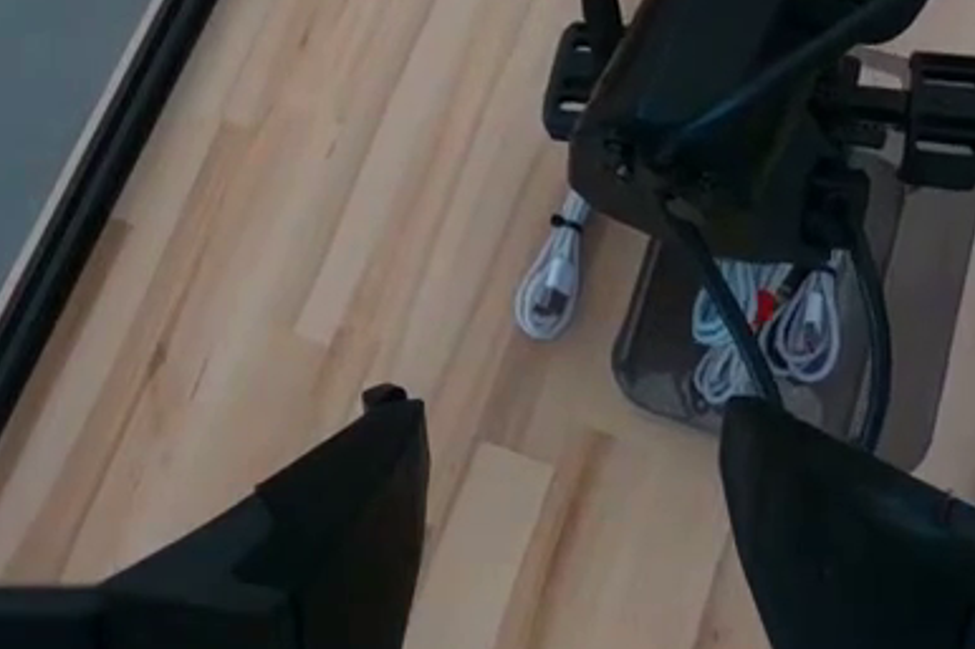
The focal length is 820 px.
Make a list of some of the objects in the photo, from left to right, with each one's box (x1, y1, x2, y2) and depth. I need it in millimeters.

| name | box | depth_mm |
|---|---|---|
| white cable | [515, 189, 591, 341] | 439 |
| white cable | [763, 250, 849, 384] | 424 |

